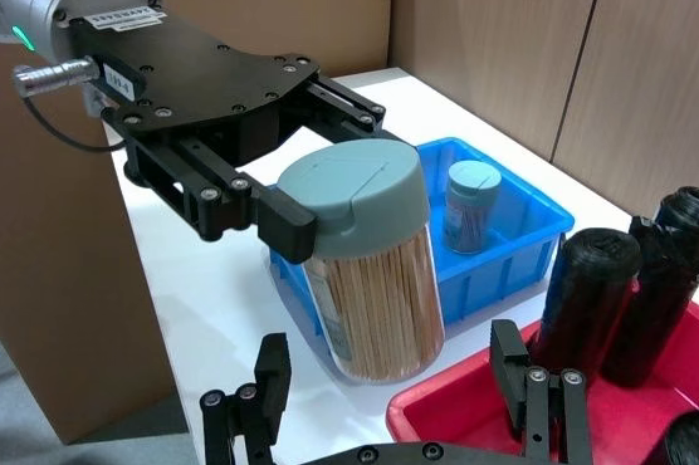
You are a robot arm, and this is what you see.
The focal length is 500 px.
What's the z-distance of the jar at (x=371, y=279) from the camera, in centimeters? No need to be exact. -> 16 cm
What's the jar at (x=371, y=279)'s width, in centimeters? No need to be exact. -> 4 cm
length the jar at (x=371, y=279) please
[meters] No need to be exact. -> 0.09 m
